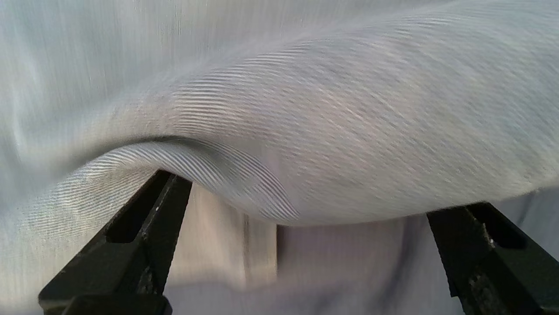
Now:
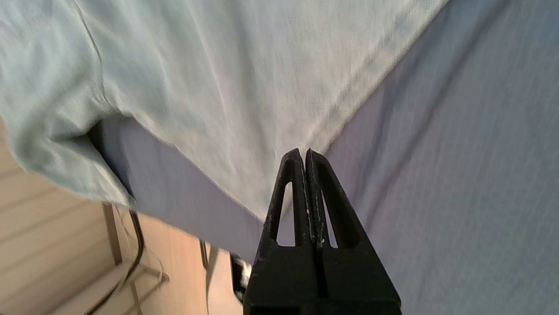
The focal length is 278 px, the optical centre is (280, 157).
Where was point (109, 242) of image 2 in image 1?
out of view
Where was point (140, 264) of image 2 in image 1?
out of view
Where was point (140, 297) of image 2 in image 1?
out of view
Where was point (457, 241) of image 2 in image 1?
out of view
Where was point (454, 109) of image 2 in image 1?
out of view
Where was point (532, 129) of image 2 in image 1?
out of view
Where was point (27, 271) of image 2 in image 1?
out of view
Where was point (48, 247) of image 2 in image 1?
out of view
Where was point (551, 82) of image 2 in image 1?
out of view
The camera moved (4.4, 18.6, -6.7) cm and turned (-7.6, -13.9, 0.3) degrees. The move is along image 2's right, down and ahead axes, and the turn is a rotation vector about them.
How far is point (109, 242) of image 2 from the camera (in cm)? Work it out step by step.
In image 1: out of view, so can't triangulate
Depth ≈ 145.4 cm
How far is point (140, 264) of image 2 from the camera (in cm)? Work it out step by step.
In image 1: out of view, so can't triangulate
Depth ≈ 145.9 cm
